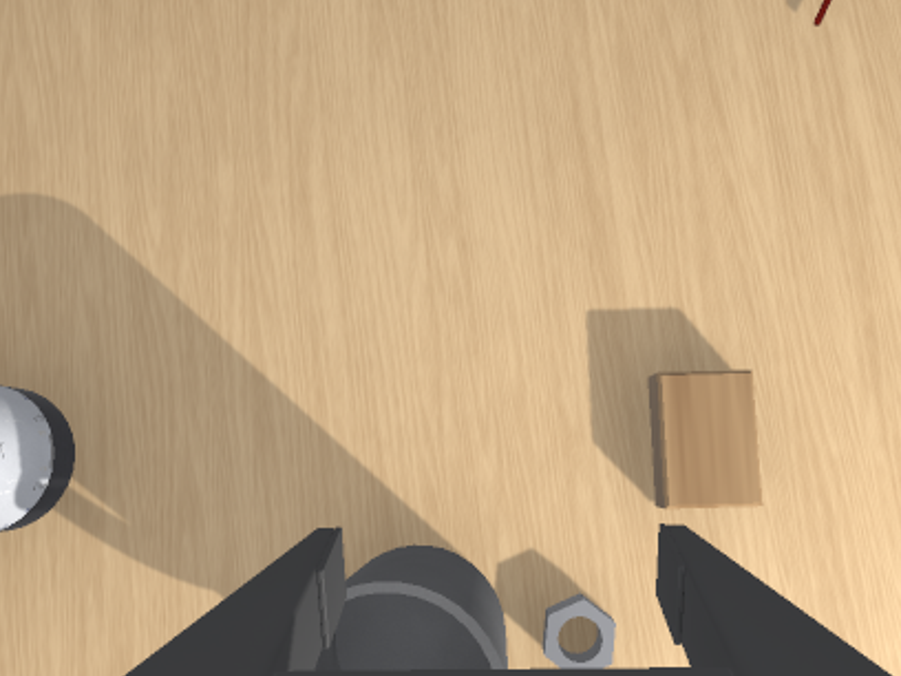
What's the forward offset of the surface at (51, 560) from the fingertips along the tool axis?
around 4.6 inches
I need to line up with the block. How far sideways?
right by 3.1 inches
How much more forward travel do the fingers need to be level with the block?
around 4.6 inches
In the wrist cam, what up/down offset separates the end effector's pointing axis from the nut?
down by 3.7 inches
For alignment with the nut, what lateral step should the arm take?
right by 1.5 inches
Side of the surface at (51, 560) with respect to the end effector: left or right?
left
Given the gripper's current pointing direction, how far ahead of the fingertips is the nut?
around 3.7 inches
